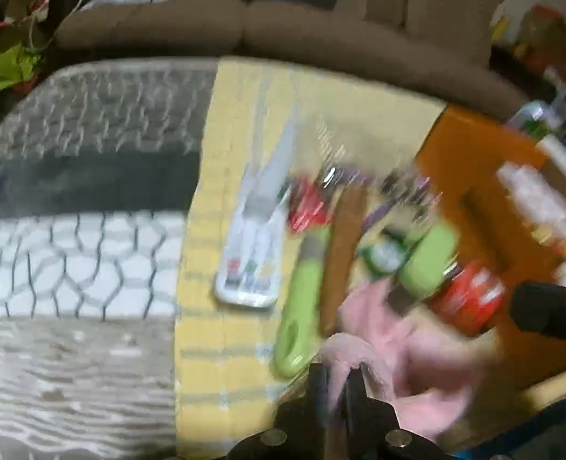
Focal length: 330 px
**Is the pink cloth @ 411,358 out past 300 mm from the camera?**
no

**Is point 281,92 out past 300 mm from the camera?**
yes

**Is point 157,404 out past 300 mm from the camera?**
no

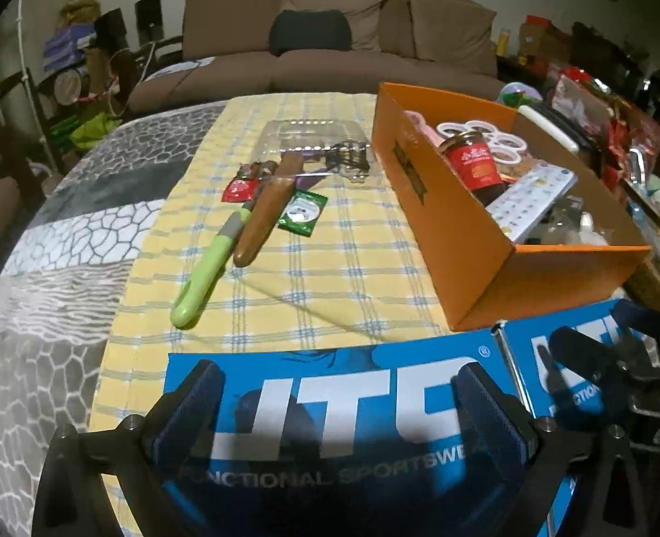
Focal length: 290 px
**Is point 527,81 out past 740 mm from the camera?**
yes

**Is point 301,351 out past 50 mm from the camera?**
yes

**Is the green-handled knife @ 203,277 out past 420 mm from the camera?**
no

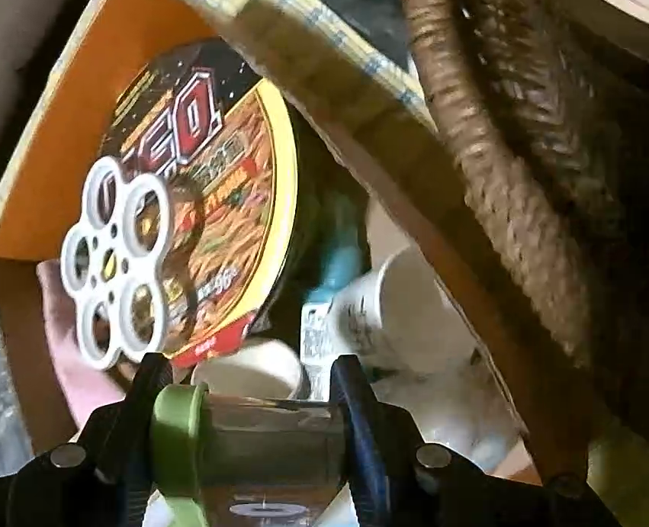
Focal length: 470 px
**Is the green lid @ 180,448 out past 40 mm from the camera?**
yes

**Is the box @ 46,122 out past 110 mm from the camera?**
yes

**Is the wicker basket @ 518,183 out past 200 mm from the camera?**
no

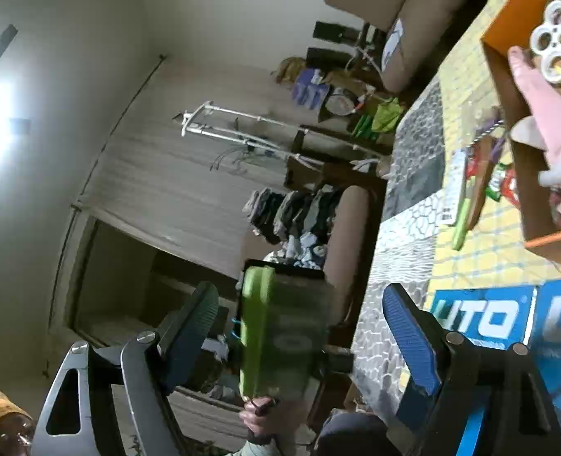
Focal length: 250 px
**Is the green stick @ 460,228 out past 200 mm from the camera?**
yes

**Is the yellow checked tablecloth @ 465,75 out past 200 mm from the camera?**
yes

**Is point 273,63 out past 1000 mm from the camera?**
yes

